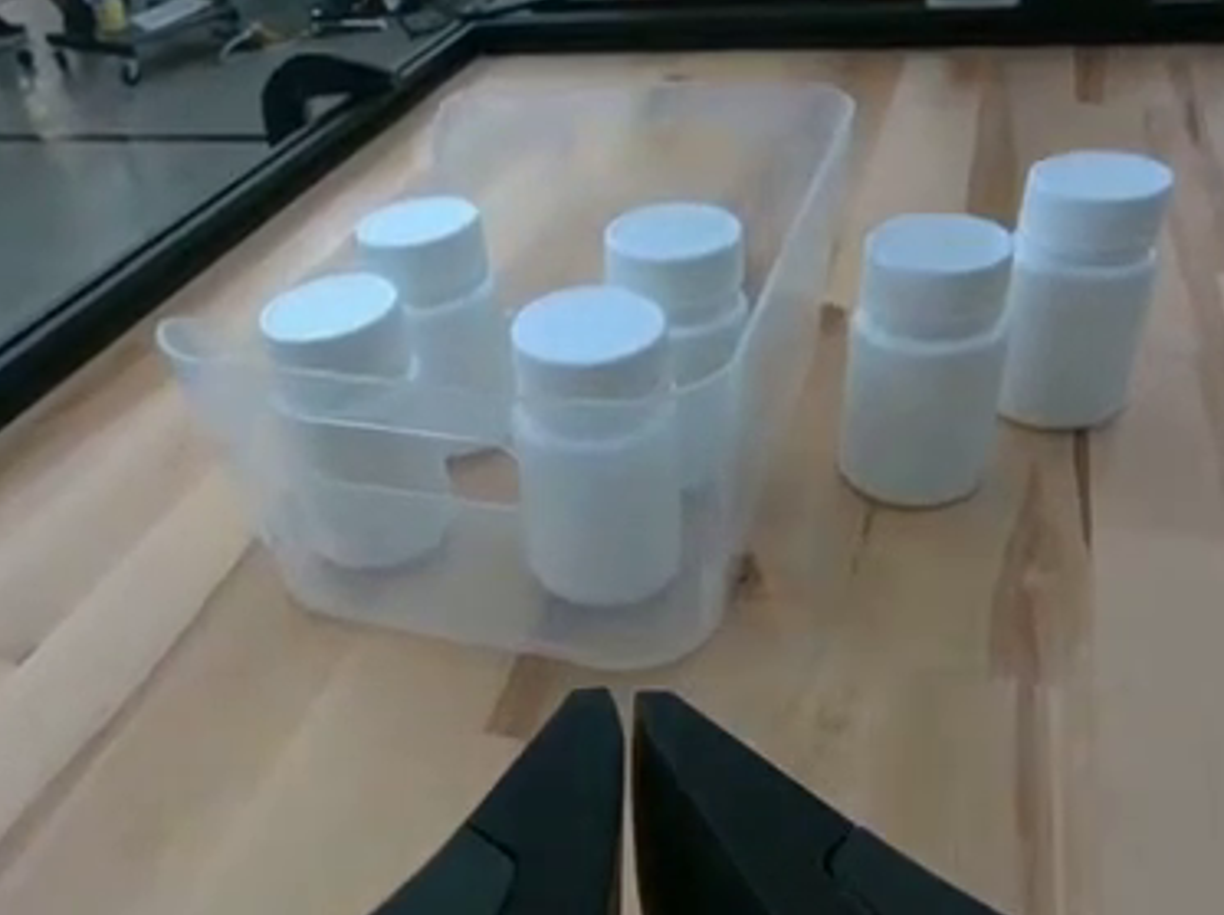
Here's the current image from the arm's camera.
[request] What's the distance from my viewpoint to the outer bottle at <1097, 191>? Answer in a sentence.
[reply] The outer bottle at <1097, 191> appears at a camera distance of 28.2 centimetres.
[request] is the round cap at <421, 234> over 2 centimetres wide
[reply] yes
[request] Estimate, in the real 3D scene, the distance from the round cap at <421, 234> to the outer bottle at <1097, 191>. Answer in a sentence.
[reply] The vector from the round cap at <421, 234> to the outer bottle at <1097, 191> has a length of 18.3 centimetres.
